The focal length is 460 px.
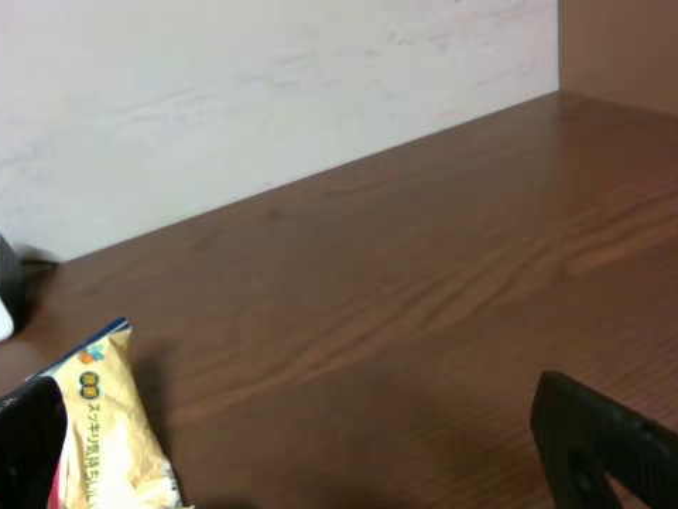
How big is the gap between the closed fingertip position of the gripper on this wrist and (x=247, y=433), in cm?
21.5

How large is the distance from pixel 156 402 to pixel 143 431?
0.178ft

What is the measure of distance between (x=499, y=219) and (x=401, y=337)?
167mm

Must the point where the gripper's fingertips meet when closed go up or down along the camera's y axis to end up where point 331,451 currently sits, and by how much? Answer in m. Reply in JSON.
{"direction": "down", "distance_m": 0.080}

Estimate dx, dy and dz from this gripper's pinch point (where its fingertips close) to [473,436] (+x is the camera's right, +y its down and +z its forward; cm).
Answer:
(8.3, 6.5, 16.6)

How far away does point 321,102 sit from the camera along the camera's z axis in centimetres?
55.9

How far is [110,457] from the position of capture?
25.5 centimetres

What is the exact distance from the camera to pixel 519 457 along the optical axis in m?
0.246

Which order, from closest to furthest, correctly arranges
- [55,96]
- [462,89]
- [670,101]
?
[55,96], [670,101], [462,89]

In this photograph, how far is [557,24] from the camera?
60.8cm

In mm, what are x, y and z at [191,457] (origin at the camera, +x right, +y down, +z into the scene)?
(-93, 128, 281)

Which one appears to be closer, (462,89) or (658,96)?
(658,96)

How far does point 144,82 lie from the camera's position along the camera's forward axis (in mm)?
487

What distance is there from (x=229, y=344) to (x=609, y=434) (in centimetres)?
31.8

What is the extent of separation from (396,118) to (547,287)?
331 mm

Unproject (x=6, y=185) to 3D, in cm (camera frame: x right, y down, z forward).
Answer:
(-38.4, -7.9, 49.0)

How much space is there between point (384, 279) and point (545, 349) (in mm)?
135

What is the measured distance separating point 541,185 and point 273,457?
0.355 metres

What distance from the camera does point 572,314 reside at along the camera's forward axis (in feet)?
1.047

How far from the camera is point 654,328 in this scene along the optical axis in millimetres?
298

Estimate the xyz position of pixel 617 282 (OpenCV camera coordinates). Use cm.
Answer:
(19.1, 1.9, 33.6)

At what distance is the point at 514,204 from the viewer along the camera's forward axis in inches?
17.54

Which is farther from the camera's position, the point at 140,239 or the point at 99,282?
the point at 140,239

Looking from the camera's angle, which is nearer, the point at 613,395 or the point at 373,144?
the point at 613,395

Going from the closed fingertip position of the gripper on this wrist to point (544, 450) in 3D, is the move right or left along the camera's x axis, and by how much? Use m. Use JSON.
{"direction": "right", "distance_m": 0.049}

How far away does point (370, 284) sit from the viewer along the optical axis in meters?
0.390

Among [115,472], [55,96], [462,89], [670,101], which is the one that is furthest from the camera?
[462,89]
